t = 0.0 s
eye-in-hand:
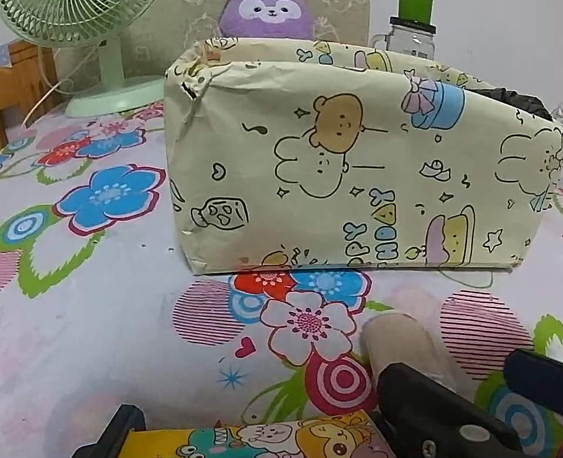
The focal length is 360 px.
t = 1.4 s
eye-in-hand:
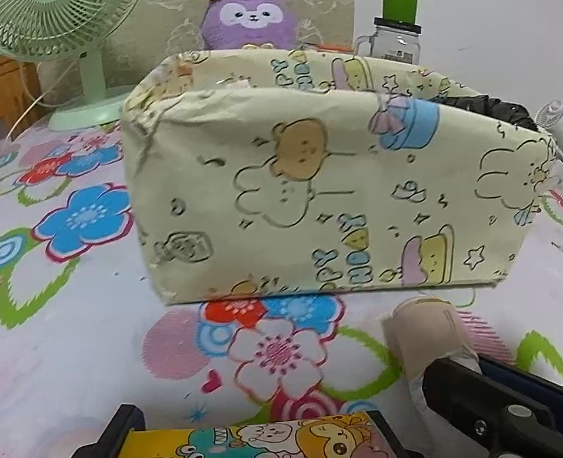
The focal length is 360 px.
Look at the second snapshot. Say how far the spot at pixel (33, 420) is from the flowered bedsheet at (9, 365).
0.039 m
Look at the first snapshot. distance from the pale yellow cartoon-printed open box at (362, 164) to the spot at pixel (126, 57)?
0.591 m
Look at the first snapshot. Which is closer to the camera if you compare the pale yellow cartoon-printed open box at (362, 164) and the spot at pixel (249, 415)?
the spot at pixel (249, 415)
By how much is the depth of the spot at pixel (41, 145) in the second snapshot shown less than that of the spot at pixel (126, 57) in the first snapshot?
0.174 m
